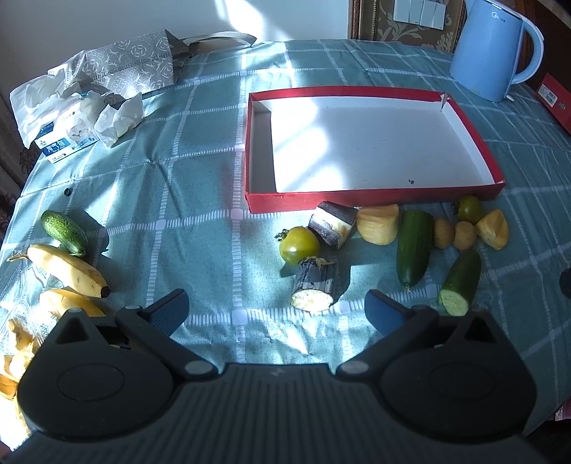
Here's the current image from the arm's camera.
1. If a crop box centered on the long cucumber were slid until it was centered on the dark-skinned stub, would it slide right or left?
Left.
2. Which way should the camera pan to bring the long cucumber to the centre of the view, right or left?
Right.
